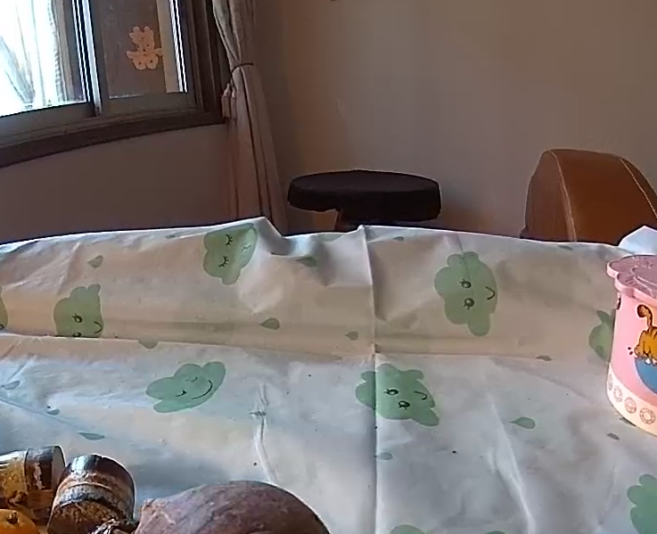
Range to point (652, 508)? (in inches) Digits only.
8.3
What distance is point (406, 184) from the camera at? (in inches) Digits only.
83.0
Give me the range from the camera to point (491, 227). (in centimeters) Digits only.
239.7
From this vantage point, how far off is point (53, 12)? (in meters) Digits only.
1.596
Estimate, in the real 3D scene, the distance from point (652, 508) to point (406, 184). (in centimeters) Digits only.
194.9
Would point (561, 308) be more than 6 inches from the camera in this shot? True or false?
True.
